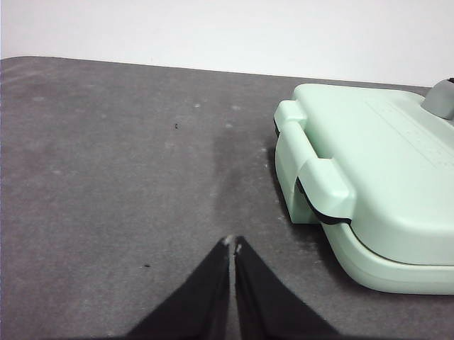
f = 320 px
How much more forward travel do the fingers need to be level with the griddle cover at pixel (383,163)? 12.3 cm
how much do we shift the wrist sideways to center the fingers on the griddle cover at pixel (383,163) 11.2 cm right
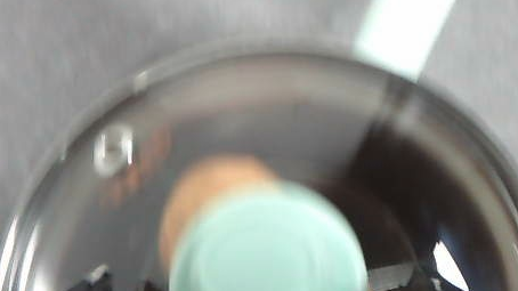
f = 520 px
How much more forward travel do the fingers need to be level with the lid at pixel (265,115)? 6.9 cm
how much do we shift the wrist sideways to center the fingers on the orange-brown potato at pixel (215,185) 1.7 cm left
